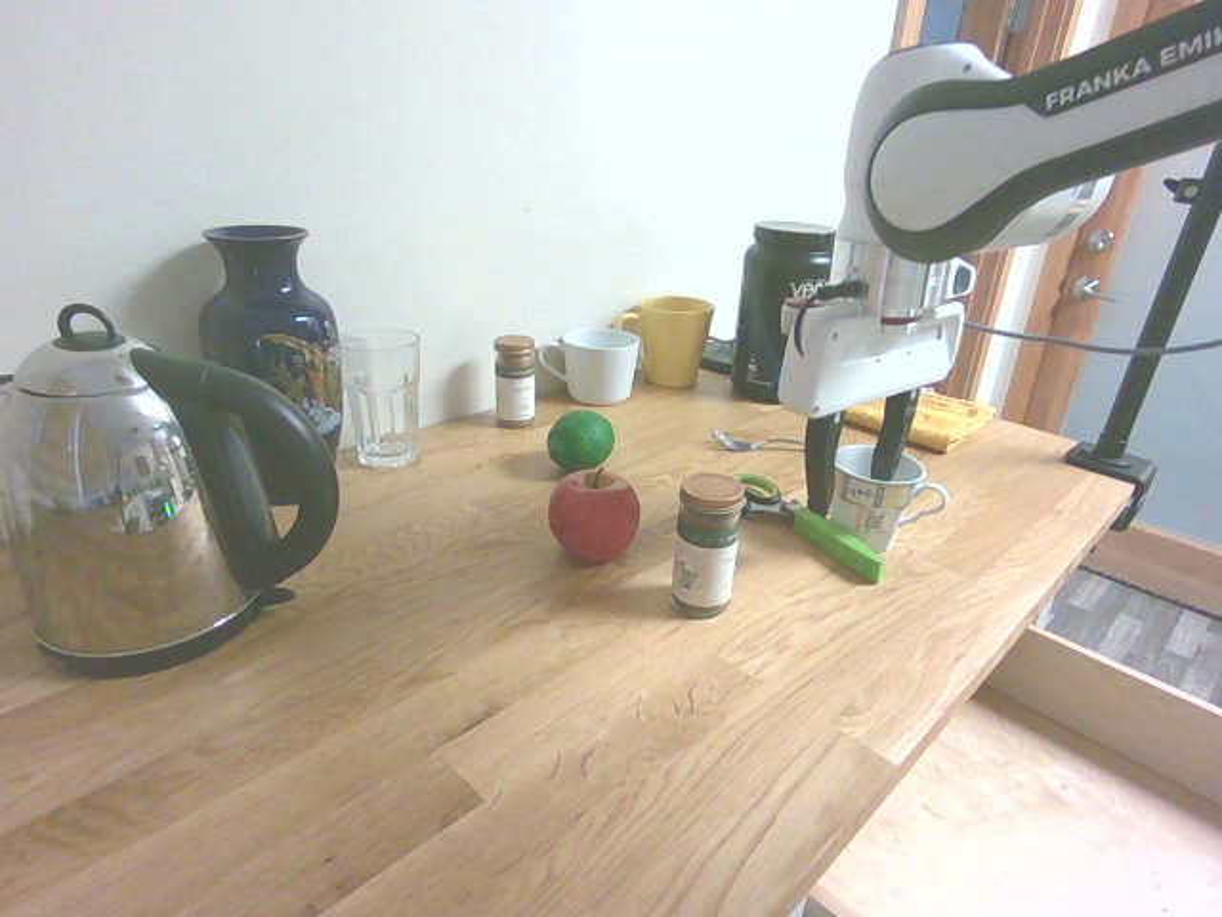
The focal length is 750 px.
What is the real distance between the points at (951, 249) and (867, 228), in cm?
12.5
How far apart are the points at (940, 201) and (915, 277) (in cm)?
13.8
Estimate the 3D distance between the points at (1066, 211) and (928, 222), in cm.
10.7
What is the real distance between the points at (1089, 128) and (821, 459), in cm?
30.5
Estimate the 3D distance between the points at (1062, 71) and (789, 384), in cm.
25.6
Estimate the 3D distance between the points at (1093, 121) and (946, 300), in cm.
24.5
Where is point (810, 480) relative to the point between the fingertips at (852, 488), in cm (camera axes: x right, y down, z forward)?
-4.5, -0.8, -2.8
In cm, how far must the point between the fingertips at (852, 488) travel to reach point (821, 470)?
6.1
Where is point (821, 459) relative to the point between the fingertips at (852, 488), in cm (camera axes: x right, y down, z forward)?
-4.1, -2.6, -4.9
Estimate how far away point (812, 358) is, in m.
0.55
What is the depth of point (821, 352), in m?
0.55
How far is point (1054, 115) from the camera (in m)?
0.38
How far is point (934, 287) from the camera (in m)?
0.56
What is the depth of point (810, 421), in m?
0.61
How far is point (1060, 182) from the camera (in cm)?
38.4
